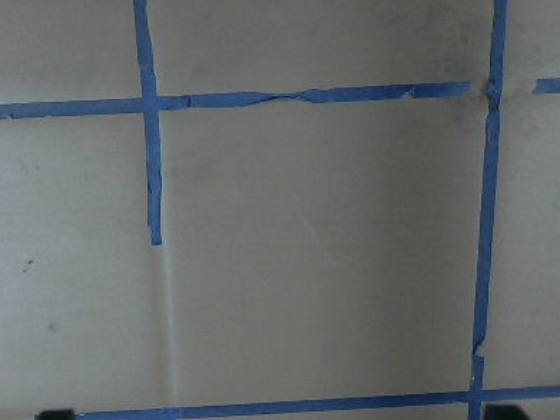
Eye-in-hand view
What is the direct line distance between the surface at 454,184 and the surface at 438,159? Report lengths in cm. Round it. 2 cm
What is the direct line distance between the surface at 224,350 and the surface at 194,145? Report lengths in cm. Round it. 16 cm
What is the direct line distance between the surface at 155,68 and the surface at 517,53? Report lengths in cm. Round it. 25 cm
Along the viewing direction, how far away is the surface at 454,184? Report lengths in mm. 489 mm
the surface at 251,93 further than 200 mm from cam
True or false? true
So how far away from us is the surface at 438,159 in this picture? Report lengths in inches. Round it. 19 in
